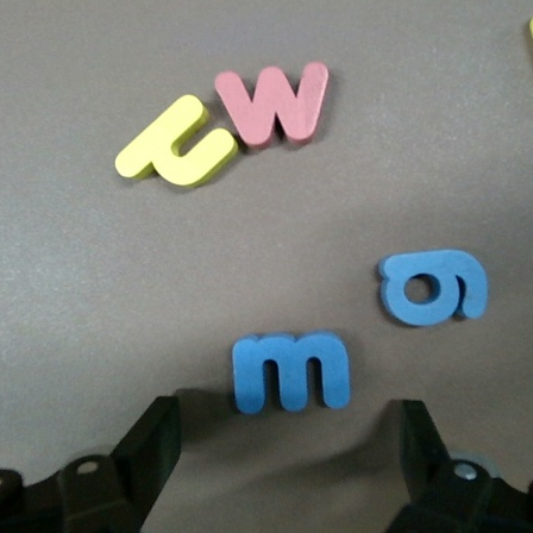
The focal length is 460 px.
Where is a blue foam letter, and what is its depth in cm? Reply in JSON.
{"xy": [459, 278], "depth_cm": 14.9}
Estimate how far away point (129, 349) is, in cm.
15.2
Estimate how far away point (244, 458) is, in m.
0.15
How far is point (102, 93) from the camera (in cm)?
15.1
